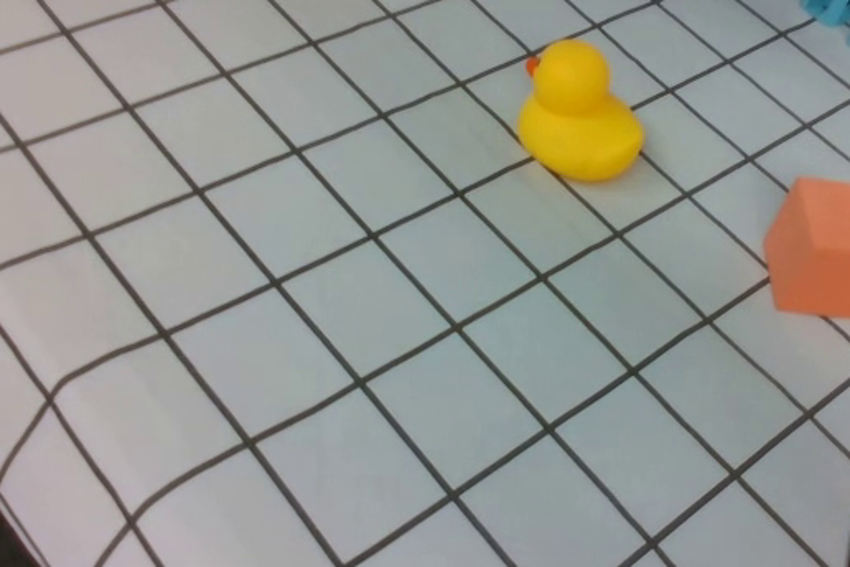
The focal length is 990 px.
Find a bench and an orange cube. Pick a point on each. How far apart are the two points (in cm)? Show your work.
Bench: at (331, 309), depth ≈ 34.1 cm
Orange cube: at (835, 244), depth ≈ 35.4 cm
Difference in the image plane ≈ 17.8 cm
Depth difference = 35.4 - 34.1 = 1.3 cm
Distance = sqrt(difference in the image plane^2 + depth difference^2) = sqrt(17.8^2 + 1.3^2) = 17.8 cm
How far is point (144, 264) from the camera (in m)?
0.338
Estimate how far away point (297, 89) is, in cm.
40.2
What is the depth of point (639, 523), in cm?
31.4
